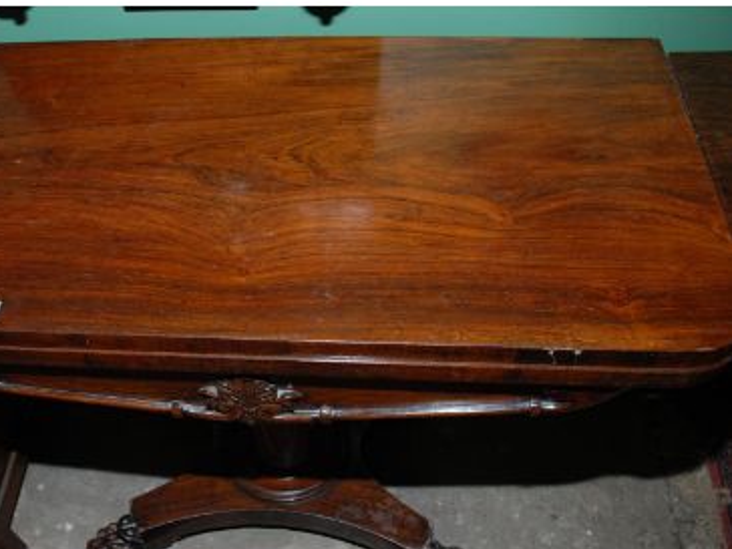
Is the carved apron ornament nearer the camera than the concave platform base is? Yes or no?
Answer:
yes
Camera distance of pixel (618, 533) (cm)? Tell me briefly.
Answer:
Estimated at 149cm.
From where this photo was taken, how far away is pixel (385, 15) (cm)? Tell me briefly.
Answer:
The depth is 131cm.
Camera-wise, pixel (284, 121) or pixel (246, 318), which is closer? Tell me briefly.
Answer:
Pixel (246, 318) is closer.
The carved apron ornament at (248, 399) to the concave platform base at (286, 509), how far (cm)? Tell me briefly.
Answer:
About 45cm, straight-line.
